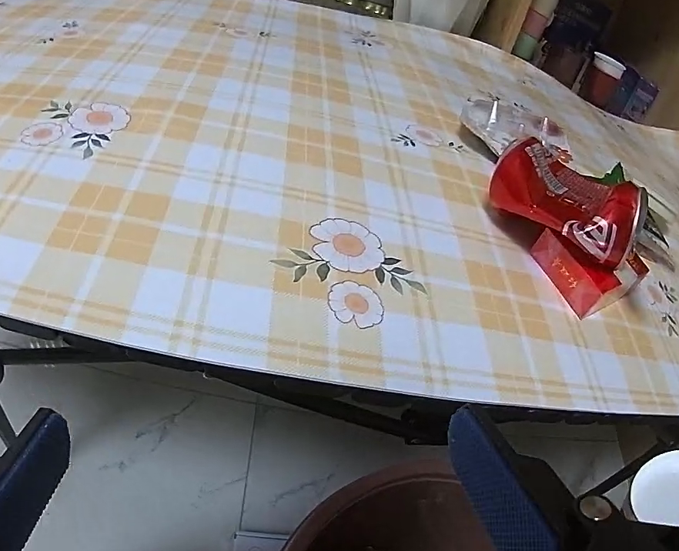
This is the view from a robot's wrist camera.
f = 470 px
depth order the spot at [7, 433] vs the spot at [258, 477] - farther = The spot at [258, 477].
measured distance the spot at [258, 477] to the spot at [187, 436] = 11.8 cm.
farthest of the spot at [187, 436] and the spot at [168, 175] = The spot at [187, 436].
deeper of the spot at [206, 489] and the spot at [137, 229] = The spot at [206, 489].
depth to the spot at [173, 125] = 27.1 cm.
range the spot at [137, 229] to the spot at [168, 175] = 4.7 cm.
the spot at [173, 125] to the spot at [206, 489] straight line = 50.6 cm.
